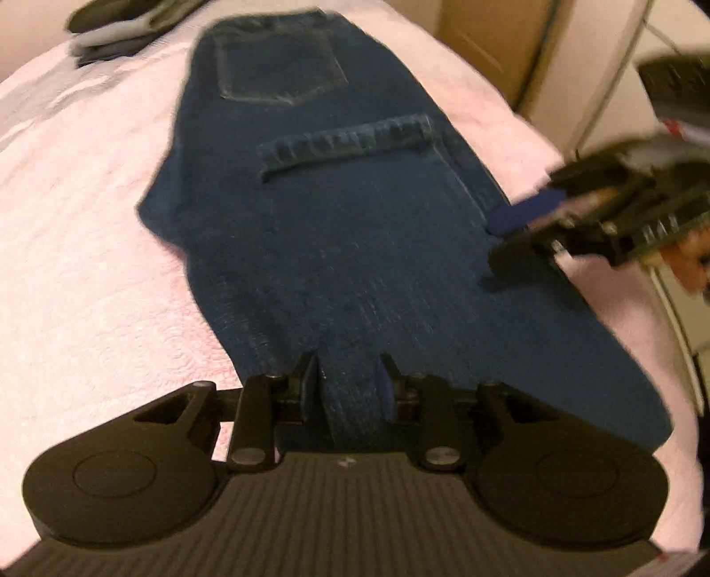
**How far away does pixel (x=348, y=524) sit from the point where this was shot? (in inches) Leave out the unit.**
1.7

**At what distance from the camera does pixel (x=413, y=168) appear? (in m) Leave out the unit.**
0.218

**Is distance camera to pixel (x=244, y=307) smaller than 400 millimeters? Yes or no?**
Yes.

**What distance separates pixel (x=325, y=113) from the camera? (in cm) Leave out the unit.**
23.2

